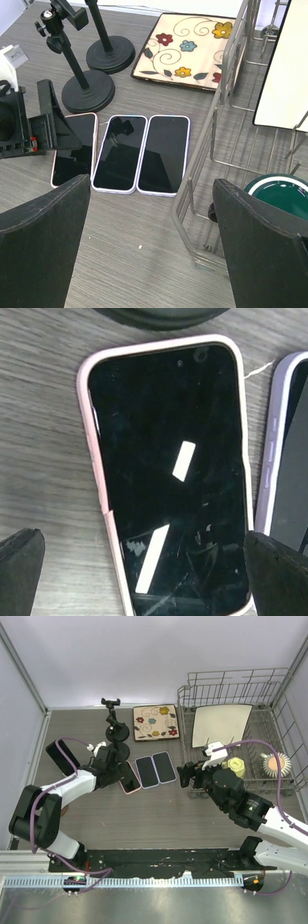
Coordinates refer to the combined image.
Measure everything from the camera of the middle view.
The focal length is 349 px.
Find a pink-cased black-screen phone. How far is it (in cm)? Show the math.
Pixel: (168, 478)
Endpoints: (99, 503), (250, 478)
Size in the image = sqrt((250 - 99)^2 + (503 - 478)^2) = 153 px
Actual size: about 7.8 cm
Distance from the camera = focal length * actual size / size in the image = 349 * 7.8 / 153 = 17.8 cm
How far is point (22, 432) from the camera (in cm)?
14.6
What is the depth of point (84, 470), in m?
0.159
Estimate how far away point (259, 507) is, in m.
0.194
